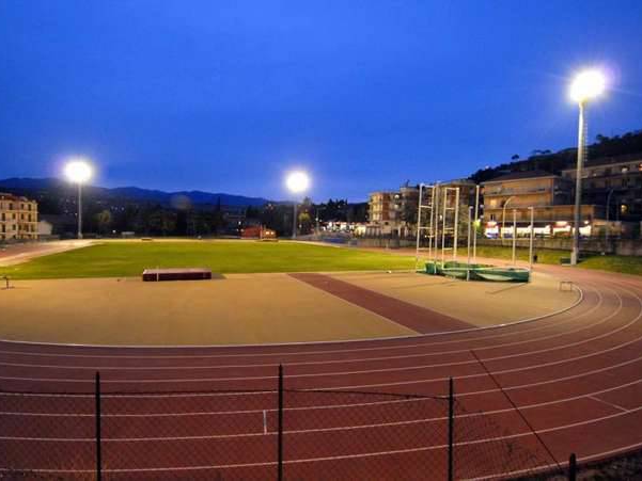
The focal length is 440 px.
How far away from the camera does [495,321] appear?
15.4m

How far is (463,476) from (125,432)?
16.3ft

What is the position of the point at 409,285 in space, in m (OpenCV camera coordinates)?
(4.82, 2.45, 24.26)

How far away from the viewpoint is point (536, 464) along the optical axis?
244 inches

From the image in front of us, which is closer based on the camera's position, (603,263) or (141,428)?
(141,428)

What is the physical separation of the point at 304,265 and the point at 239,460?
29.5 meters

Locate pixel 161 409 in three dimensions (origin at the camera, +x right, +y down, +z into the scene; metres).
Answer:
(-2.76, 2.93, 7.64)

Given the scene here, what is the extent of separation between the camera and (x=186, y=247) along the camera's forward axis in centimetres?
5815

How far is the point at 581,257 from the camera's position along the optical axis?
126ft

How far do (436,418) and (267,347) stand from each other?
17.5 ft

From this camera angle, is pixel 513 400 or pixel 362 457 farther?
pixel 513 400

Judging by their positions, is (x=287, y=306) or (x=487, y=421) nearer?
(x=487, y=421)

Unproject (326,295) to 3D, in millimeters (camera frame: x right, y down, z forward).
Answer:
(239, 2568, 20445)

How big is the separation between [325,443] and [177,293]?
14.8m

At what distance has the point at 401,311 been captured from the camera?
55.5 feet

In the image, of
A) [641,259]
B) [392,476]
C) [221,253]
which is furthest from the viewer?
[221,253]

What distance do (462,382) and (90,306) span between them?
13.8 m

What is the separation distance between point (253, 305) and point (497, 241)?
44338 mm

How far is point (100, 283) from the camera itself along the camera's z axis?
74.5 ft

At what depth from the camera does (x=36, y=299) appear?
1801 centimetres

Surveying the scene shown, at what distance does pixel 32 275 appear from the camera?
25.7 metres

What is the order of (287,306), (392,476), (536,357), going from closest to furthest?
(392,476) < (536,357) < (287,306)

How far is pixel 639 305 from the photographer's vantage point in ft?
63.8
